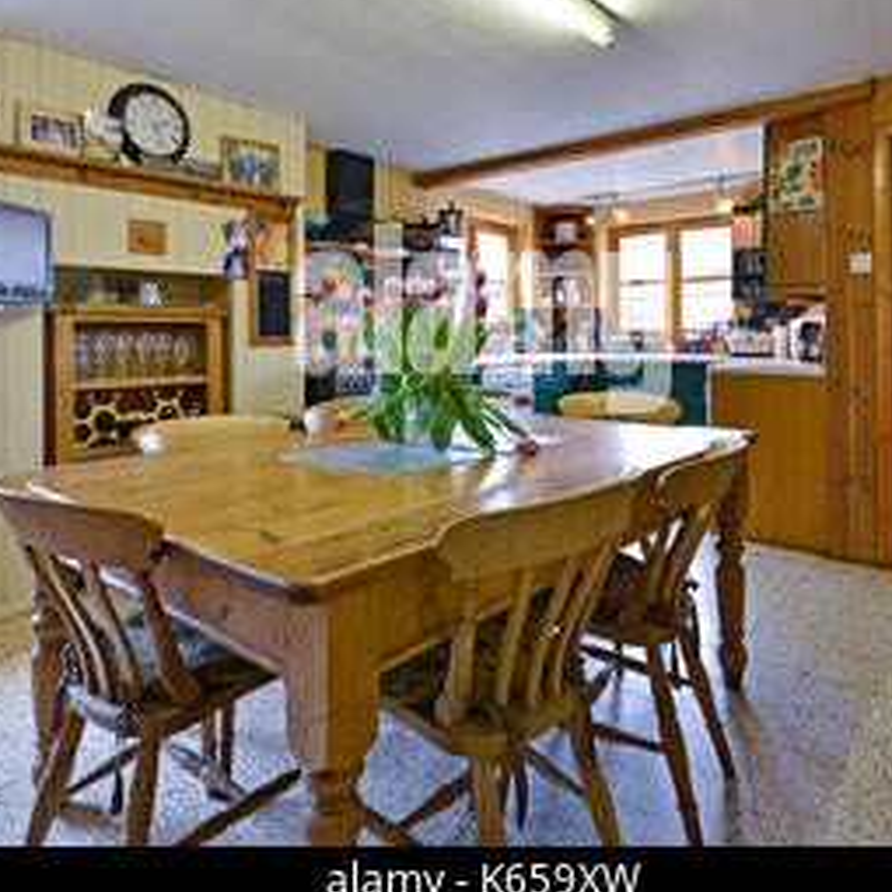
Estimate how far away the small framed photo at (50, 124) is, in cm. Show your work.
Edge pixels: (16, 122), (83, 136)
Physical span ~ 29.8 cm
Span in pixels = sqrt((83 - 16)**2 + (136 - 122)**2) = 68 px
Focal length ~ 670 px
Depth = focal length * physical span / span in pixels = 670 * 29.8 / 68 = 293.6 cm
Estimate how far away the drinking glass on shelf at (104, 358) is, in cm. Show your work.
Edge pixels: (104, 329), (104, 380)
Physical span ~ 24.3 cm
Span in pixels = 380 - 329 = 51 px
Depth = focal length * physical span / span in pixels = 670 * 24.3 / 51 = 319.2 cm
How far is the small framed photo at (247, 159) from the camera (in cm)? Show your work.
Edge pixels: (220, 163), (280, 163)
Physical span ~ 33.0 cm
Span in pixels = 280 - 220 = 60 px
Depth = focal length * physical span / span in pixels = 670 * 33.0 / 60 = 368.5 cm
